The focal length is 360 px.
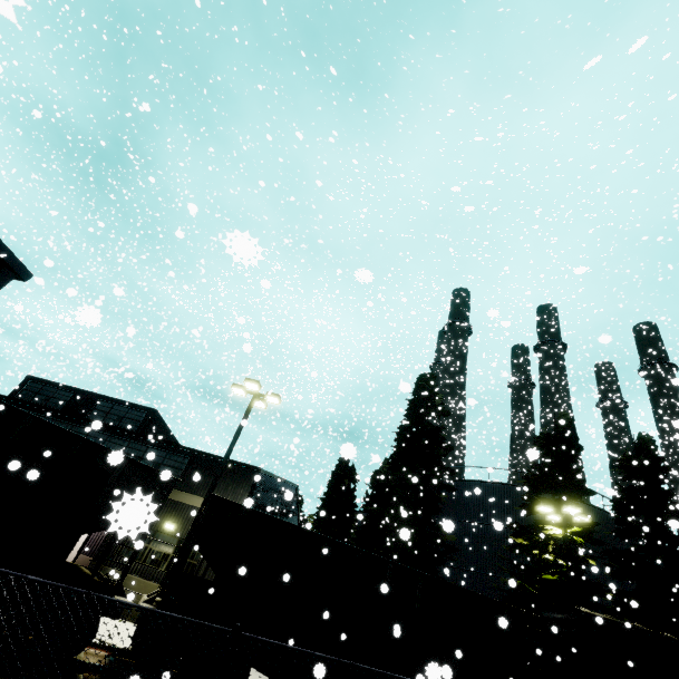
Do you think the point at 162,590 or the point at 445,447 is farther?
the point at 445,447

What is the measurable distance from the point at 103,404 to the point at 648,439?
3692 centimetres

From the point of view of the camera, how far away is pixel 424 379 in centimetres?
2862

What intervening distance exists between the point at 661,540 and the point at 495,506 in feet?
29.8

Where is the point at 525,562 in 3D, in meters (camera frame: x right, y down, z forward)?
(12.19, 14.56, 23.07)

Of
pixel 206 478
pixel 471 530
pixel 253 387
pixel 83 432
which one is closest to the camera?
pixel 253 387

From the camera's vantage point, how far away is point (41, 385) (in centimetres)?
2666

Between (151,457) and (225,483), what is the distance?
16.5 metres

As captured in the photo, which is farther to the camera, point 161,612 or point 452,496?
point 452,496

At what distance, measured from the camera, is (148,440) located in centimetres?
2070

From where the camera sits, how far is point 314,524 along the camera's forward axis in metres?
19.2

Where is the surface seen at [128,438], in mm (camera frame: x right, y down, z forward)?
(-12272, 5716, 20795)

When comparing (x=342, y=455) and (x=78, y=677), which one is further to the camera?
(x=78, y=677)

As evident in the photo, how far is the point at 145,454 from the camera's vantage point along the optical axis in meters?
20.4

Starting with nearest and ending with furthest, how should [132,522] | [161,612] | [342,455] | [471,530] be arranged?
[132,522] → [342,455] → [161,612] → [471,530]

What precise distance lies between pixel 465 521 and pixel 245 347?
26450 mm

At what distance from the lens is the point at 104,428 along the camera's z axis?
2118 cm

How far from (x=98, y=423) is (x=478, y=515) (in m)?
26.9

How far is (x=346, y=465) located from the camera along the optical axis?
2123cm

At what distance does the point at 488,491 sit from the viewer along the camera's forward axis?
87.3 feet

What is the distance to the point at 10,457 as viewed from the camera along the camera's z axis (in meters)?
8.08

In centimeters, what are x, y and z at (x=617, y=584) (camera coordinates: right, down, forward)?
(1803, 1589, 2279)

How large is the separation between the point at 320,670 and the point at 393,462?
68.3ft
